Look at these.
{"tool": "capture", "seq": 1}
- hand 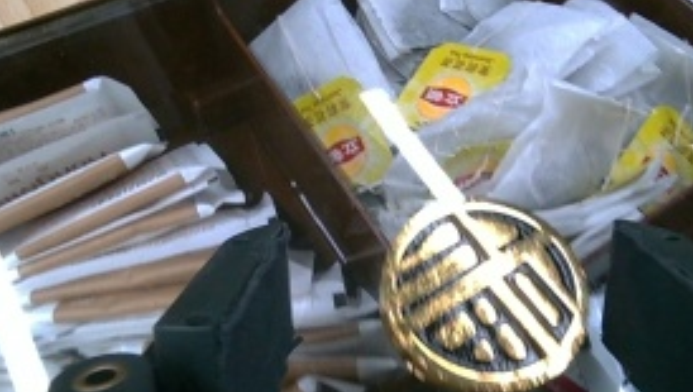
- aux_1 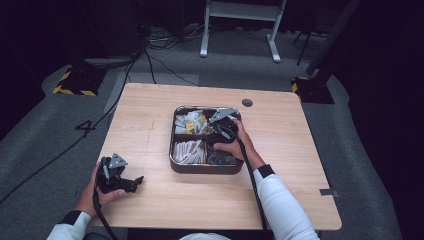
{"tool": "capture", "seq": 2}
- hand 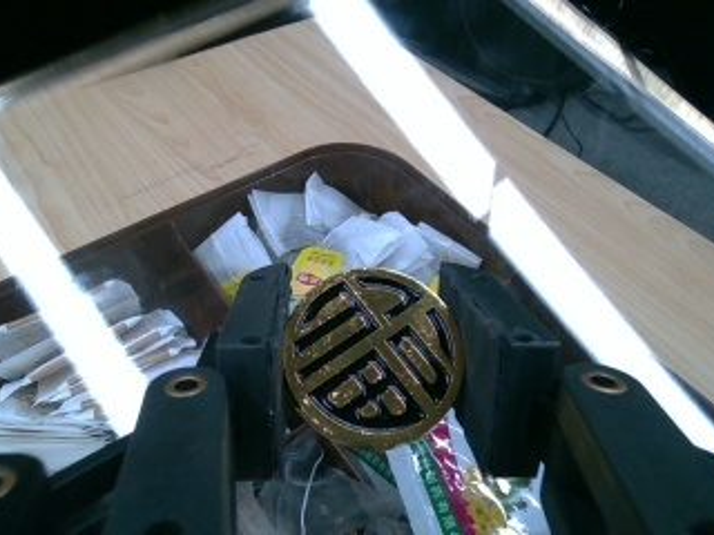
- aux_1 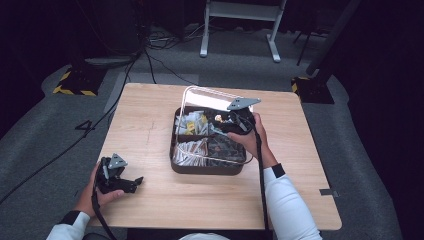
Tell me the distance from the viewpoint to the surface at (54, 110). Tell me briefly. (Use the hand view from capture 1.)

Approximately 6 in.

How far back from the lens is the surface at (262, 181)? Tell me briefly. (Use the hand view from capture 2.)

Around 10 in.

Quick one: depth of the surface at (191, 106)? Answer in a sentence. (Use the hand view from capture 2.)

I'd estimate 16 in.

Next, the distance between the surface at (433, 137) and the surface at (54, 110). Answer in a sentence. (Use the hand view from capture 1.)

I'd say 4 in.

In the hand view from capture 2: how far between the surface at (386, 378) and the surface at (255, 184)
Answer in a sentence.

That's roughly 8 in.

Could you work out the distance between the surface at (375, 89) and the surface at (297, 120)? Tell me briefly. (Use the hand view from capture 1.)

About 1 in, straight-line.

